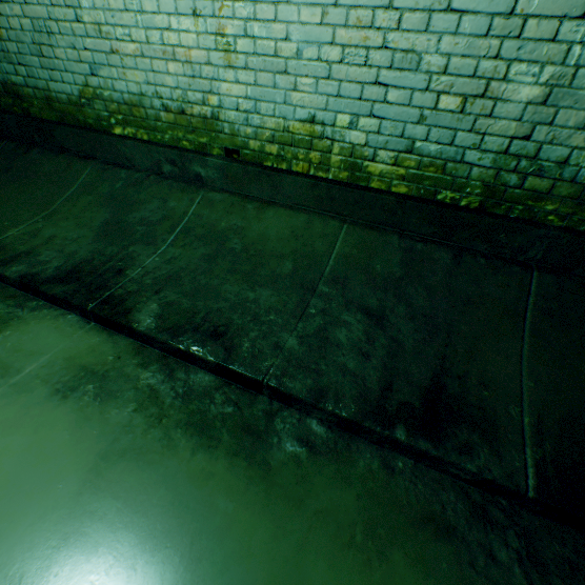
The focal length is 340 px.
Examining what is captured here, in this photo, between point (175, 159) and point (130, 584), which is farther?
point (175, 159)

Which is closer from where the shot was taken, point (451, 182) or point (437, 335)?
point (437, 335)

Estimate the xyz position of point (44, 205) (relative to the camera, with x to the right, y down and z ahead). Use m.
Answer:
(-2.21, -0.78, 3.02)

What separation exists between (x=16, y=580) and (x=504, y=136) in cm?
303

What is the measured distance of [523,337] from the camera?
6.37 ft

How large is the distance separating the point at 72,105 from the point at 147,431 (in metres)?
3.23

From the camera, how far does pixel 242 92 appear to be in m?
2.45

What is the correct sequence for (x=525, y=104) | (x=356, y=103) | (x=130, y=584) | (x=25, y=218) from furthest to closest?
(x=25, y=218)
(x=356, y=103)
(x=525, y=104)
(x=130, y=584)

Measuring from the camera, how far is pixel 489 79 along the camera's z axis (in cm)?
183

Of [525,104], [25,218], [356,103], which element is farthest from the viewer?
[25,218]

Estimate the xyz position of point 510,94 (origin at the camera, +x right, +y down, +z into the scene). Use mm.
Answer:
(1217, -1106, 1827)

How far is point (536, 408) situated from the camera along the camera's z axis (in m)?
1.69

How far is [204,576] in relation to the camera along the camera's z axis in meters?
1.25

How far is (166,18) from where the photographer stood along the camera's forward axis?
2378 millimetres

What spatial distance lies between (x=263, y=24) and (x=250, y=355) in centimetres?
210

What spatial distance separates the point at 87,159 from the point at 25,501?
2.97 meters

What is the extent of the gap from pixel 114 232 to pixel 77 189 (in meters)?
0.77

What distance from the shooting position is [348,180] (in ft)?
8.16

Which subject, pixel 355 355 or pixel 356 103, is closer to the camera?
pixel 355 355

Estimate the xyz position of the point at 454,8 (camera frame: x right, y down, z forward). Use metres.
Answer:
(0.86, -1.50, 1.73)

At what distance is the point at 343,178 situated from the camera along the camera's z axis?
2496 millimetres

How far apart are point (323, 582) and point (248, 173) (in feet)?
8.26

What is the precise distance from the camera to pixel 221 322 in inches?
82.0
